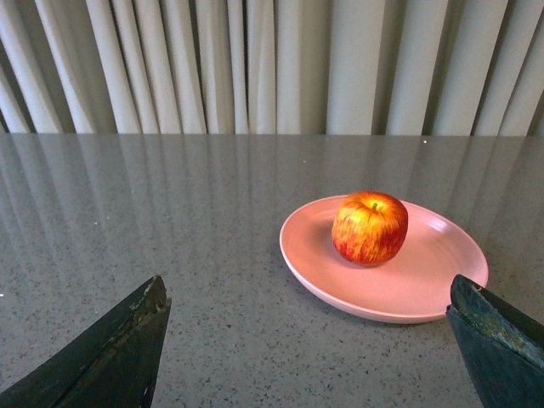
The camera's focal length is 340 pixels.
(1) Poking the plate at [405, 289] so it moves toward the image's vertical centre line: right or left side?
1: right
2: left
Solution: 1
(2) In photo terms, if a rope tied to the apple is pulled leftwards, does the apple move toward the centre or away from the centre?
1: away from the centre
2: toward the centre
Solution: 2
(3) If someone wants the gripper to back off from the apple, which way, right or left, should they move it in the camera's view?
1: left
2: right
Solution: 1
